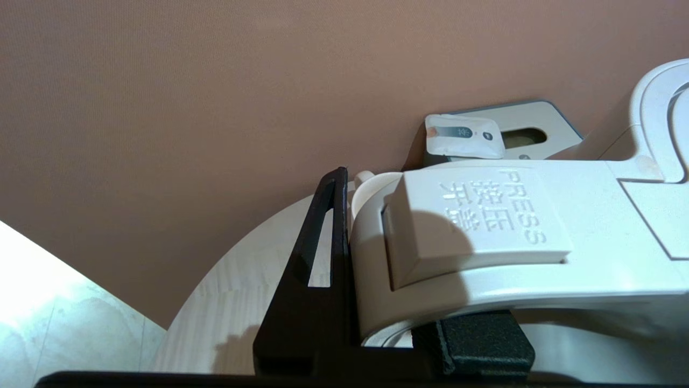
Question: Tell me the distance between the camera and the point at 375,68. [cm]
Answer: approximately 38 cm

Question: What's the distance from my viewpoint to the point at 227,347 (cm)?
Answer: approximately 38 cm

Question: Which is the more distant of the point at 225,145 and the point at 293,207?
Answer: the point at 293,207

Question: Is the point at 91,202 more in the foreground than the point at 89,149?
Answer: no

